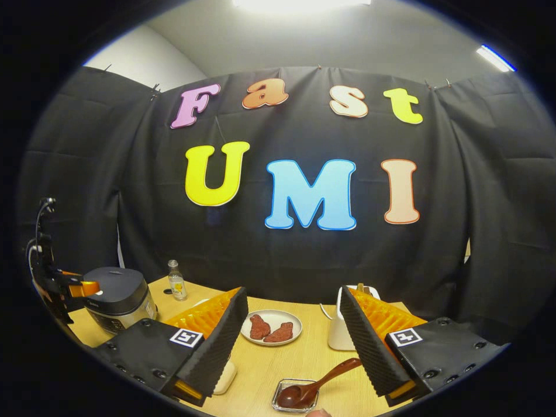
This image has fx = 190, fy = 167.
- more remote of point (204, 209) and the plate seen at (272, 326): point (204, 209)
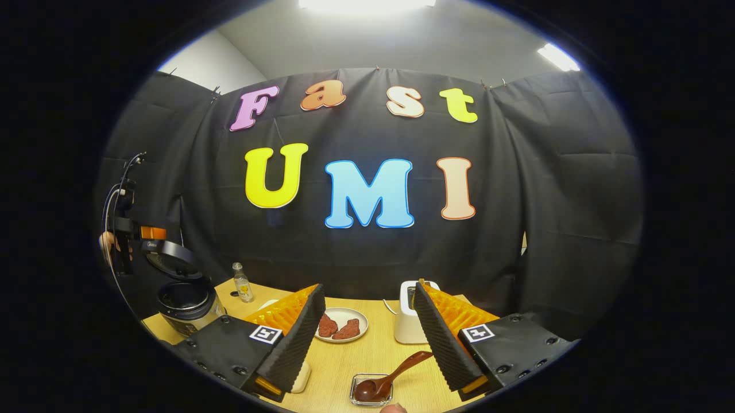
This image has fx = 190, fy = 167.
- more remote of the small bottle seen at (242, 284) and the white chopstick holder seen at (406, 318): small bottle
